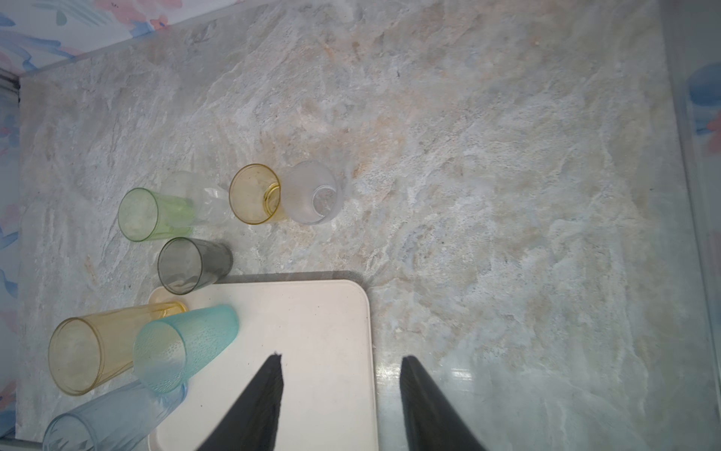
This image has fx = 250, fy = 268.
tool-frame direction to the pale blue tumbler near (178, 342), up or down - Down.
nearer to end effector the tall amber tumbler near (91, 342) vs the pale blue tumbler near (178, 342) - The pale blue tumbler.
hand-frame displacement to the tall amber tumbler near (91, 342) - Left: 0.300 m, down: 0.159 m, forward: 0.144 m.
